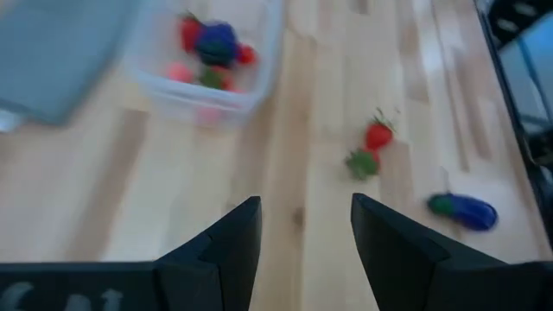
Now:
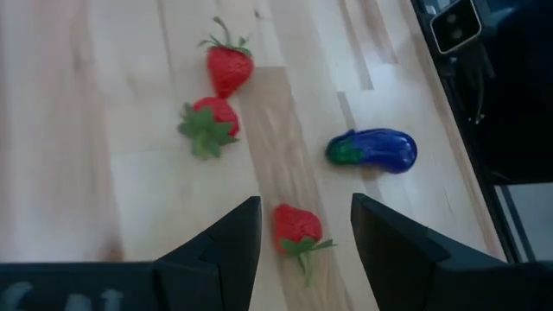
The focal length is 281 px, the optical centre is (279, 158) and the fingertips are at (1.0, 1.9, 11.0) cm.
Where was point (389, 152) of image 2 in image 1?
[474, 213]
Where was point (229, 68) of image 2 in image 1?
[378, 135]
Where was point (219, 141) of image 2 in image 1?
[367, 171]
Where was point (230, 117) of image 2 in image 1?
[377, 160]
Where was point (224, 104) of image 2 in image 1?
[373, 152]
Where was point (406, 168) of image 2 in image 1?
[486, 230]
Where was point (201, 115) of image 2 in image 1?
[363, 155]
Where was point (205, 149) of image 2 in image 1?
[357, 175]
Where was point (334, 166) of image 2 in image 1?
[433, 212]
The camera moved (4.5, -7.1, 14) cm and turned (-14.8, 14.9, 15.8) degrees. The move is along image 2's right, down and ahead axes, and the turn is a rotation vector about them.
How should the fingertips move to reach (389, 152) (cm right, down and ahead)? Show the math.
Match in image 1: (474, 213)
Lens distortion: small
With the camera's turn undone = (474, 213) rotated by (14.8, -14.9, -15.8) degrees = (379, 99)
Parallax in y = 99 - 152 = -53 px
Pixels from centre = 99 - 158 = -59 px
Depth = (focal length · move down - pixels from centre · move ahead) / parallax = (281 · (-7.1) - (-59) · 14) / (-53) = (-1995.1 - (-826)) / (-53) = -1169.1 / (-53) = 22.1 cm
Right of the camera = (x - centre x) · depth / focal length = (389 - 279) · 22.1 / 281 = 8.7 cm
Down from the camera = (y - centre y) · depth / focal length = (152 - 158) · 22.1 / 281 = -0.5 cm
Offset = (right, down, depth) - fingertips = (8.7, -0.5, 22.1) - (1.0, 1.9, 11.0) = (7.7, -2.4, 11.1) cm
Between the fingers? no
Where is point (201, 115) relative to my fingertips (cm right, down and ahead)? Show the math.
Match in image 1: (363, 155)
Lens distortion: small
With the camera's turn undone = (363, 155) rotated by (14.8, -14.9, -15.8) degrees = (276, 70)
Parallax in x = 276 - 201 = 75 px
Pixels from centre = 276 - 279 = -3 px
Depth = (focal length · move right - pixels from centre · move ahead) / parallax = (281 · 4.5 - (-3) · 14) / 75 = (1264.5 - (-42)) / 75 = 1306.5 / 75 = 17.4 cm
Right of the camera = (x - centre x) · depth / focal length = (201 - 279) · 17.4 / 281 = -4.8 cm
Down from the camera = (y - centre y) · depth / focal length = (115 - 158) · 17.4 / 281 = -2.7 cm
Offset = (right, down, depth) - fingertips = (-4.8, -2.7, 17.4) - (1.0, 1.9, 11.0) = (-5.8, -4.6, 6.4) cm
Between the fingers? no
